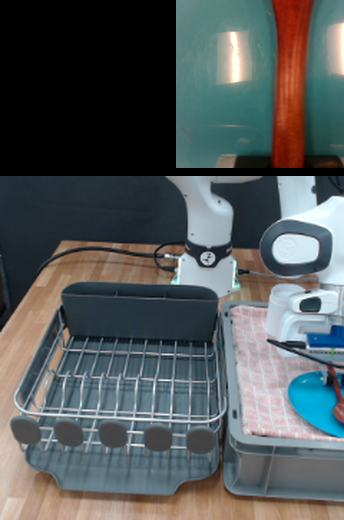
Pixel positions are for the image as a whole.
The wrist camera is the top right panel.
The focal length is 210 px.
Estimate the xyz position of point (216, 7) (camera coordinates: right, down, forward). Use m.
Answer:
(-0.015, -0.027, 0.076)

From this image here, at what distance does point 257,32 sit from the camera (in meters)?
0.073

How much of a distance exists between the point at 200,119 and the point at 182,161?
0.015 m

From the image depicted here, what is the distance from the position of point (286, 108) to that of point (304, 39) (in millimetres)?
23

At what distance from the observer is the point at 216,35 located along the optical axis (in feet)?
0.245

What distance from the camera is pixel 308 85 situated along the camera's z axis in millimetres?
69

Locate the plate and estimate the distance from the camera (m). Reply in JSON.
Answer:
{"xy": [188, 84], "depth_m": 0.074}

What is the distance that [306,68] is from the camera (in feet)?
0.230

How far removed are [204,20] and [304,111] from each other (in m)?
0.047

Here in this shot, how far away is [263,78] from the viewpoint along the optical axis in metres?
0.071

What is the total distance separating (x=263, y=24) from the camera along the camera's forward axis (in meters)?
0.073

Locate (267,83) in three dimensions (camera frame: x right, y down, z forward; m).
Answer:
(0.003, 0.000, 0.071)

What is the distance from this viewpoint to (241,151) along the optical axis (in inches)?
2.75

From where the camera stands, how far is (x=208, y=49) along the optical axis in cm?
7.5

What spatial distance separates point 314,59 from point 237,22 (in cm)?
2.9
